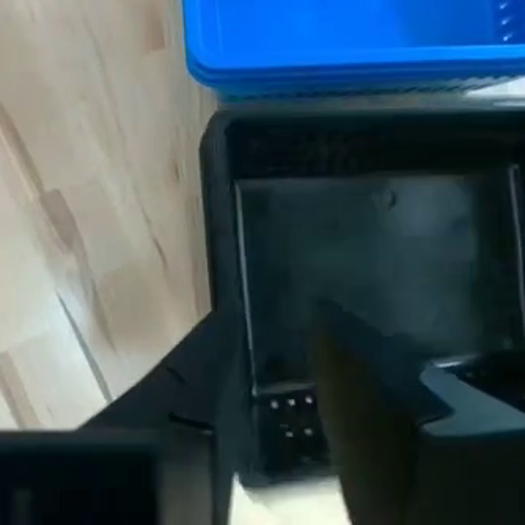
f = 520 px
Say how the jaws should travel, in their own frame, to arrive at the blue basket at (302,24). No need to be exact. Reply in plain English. The move is 23 mm right, 67 mm up and 195 mm forward.
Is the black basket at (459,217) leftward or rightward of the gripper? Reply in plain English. I'm going with right.
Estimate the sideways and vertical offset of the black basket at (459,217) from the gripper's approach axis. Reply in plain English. The alignment correction needed for the black basket at (459,217) in the gripper's own frame is 95 mm right and 20 mm down.
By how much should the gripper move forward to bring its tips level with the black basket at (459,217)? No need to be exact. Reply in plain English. Close to 137 mm.
